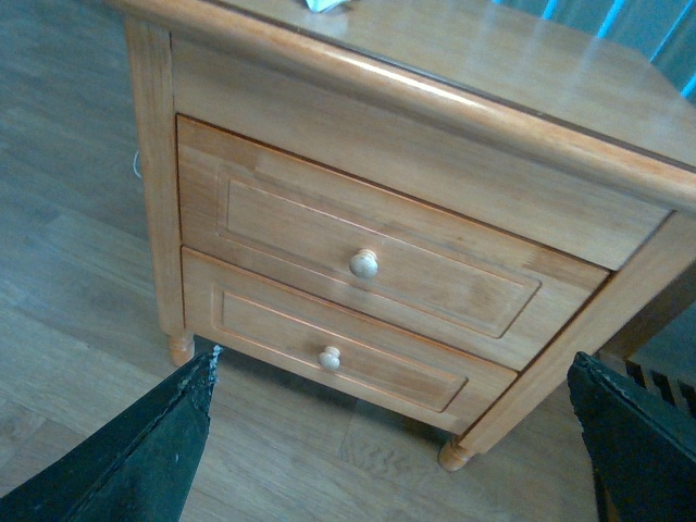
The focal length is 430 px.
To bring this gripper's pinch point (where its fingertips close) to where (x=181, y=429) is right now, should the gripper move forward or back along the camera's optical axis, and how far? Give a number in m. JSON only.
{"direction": "back", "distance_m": 0.018}

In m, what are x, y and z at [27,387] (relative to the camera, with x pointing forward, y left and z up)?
(0.573, 0.429, -0.162)

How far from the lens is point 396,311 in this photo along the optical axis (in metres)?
0.42

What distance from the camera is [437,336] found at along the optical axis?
43.2 cm

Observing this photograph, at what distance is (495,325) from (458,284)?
59 mm

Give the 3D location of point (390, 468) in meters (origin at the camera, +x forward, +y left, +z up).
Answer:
(0.600, -0.059, -0.281)

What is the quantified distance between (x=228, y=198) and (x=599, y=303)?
0.33 m

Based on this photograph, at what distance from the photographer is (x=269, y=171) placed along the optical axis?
36.3 cm

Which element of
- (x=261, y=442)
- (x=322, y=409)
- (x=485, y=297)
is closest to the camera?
(x=485, y=297)

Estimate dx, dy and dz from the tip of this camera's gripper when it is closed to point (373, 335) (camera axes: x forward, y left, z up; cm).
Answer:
(35.5, -1.8, -5.0)

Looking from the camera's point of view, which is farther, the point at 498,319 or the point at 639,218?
the point at 498,319

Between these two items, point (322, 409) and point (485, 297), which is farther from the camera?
point (322, 409)

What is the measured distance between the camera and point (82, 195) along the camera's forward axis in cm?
86.0

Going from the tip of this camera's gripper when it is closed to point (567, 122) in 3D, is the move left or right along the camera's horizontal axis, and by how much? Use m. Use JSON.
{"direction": "right", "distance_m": 0.132}

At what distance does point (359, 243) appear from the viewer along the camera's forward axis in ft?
1.26

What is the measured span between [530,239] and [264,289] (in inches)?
10.41

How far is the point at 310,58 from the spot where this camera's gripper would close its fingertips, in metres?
0.24

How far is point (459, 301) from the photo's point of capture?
0.40 metres

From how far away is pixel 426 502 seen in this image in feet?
1.89

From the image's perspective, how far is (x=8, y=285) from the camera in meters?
0.68

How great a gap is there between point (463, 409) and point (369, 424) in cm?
18.6

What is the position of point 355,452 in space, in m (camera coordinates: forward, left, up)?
(0.604, -0.009, -0.261)

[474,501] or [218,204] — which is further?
[474,501]

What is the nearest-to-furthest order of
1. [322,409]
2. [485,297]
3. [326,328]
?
1. [485,297]
2. [326,328]
3. [322,409]

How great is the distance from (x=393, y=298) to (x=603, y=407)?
328 millimetres

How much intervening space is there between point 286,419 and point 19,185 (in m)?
0.71

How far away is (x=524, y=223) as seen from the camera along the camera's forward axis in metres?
0.33
